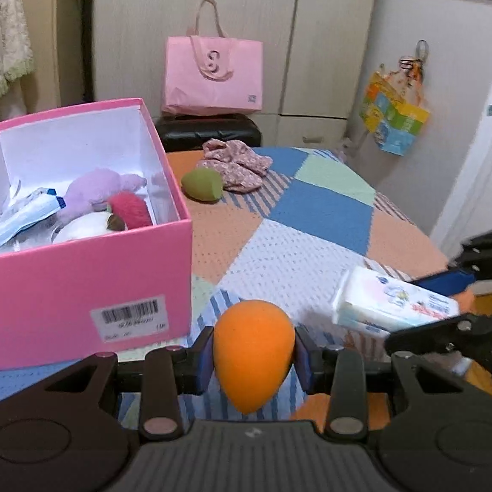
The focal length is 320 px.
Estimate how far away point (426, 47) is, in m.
0.767
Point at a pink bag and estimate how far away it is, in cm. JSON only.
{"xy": [210, 74], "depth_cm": 88.6}
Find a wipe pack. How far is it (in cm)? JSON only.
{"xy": [35, 207], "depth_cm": 22.8}
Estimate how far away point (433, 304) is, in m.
0.178
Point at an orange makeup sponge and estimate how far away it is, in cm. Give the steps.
Pixel: (253, 343)
Endpoints: (213, 357), (291, 357)
Size in pixels = 291 - 213 = 78 px
Real size ~ 3.3 cm
Depth = focal length * real size / size in pixels = 320 * 3.3 / 78 = 13.5 cm
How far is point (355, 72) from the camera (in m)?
1.129
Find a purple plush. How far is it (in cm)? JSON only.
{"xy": [92, 188], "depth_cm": 31.8}
